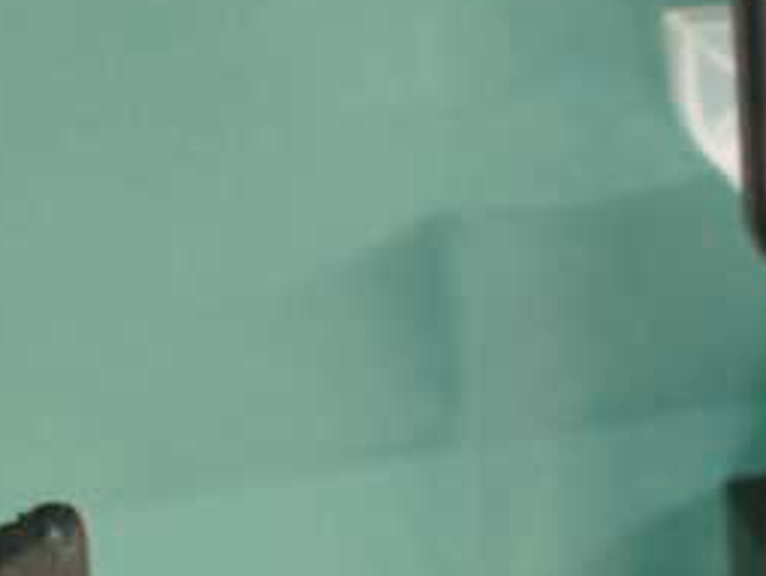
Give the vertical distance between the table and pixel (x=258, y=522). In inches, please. 0.0 inches.
